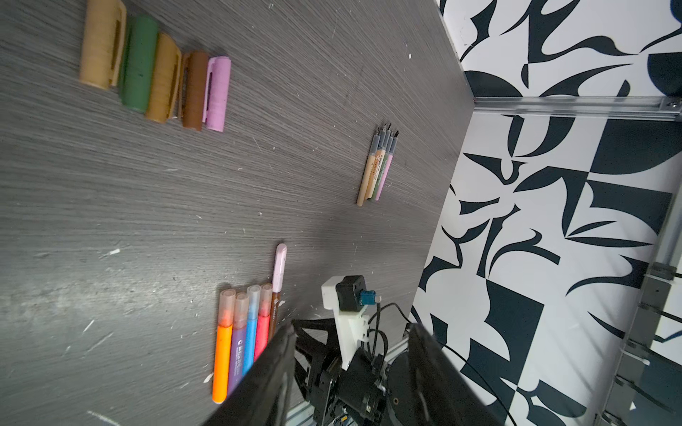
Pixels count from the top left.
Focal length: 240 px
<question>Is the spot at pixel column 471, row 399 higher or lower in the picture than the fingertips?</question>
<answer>lower</answer>
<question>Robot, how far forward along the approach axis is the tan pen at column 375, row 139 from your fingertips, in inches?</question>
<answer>about 13.0 inches</answer>
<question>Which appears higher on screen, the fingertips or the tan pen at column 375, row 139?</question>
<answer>the tan pen at column 375, row 139</answer>
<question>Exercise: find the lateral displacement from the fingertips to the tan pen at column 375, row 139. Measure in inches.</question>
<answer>right 1.8 inches</answer>
